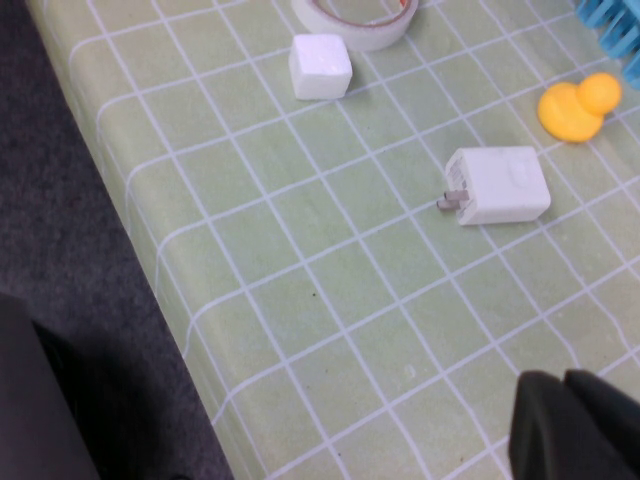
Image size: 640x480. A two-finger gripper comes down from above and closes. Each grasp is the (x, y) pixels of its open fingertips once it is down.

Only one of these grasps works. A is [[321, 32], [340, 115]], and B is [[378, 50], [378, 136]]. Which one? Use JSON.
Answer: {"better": "A", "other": "misses"}

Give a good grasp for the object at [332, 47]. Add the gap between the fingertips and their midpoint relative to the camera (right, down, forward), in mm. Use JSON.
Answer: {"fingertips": [[274, 76], [356, 71]], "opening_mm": 57, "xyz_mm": [3, -115, 401]}

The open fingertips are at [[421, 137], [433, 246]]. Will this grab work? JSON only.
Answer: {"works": false, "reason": "slips"}

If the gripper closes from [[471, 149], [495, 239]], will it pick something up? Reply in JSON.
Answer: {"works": true}

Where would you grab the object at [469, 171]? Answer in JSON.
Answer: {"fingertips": [[472, 138], [491, 251]]}

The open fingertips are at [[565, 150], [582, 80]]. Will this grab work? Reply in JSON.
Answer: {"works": true}

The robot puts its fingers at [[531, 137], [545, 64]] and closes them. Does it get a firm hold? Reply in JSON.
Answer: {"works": false, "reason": "slips"}

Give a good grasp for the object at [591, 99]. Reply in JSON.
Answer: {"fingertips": [[562, 154], [580, 75]]}

